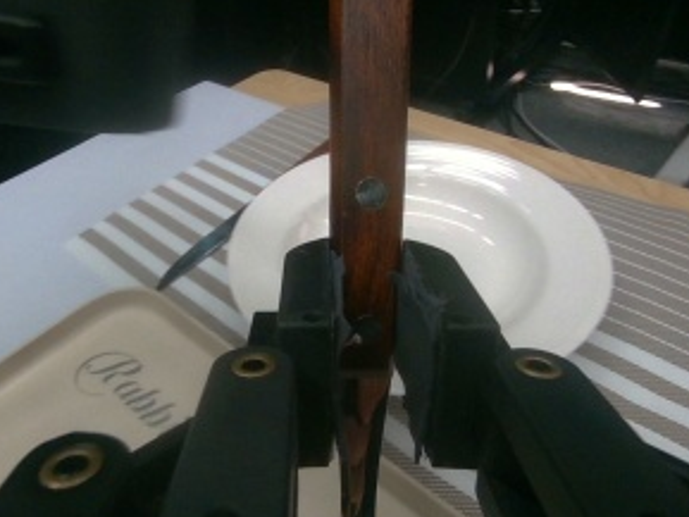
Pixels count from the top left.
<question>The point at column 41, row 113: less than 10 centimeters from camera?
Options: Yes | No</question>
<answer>Yes</answer>
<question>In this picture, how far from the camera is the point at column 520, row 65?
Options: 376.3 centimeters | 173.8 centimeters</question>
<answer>173.8 centimeters</answer>
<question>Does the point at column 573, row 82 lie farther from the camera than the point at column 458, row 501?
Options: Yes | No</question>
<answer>Yes</answer>
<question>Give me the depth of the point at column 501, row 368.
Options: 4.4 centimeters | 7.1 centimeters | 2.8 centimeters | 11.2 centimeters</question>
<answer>7.1 centimeters</answer>
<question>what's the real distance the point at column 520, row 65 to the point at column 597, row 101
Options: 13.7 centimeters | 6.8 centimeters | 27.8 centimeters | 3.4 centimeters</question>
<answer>27.8 centimeters</answer>
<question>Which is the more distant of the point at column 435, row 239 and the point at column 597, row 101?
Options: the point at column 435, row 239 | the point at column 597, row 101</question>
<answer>the point at column 597, row 101</answer>
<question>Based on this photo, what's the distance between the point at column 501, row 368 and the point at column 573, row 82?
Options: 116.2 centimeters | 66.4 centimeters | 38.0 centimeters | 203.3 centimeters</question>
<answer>203.3 centimeters</answer>
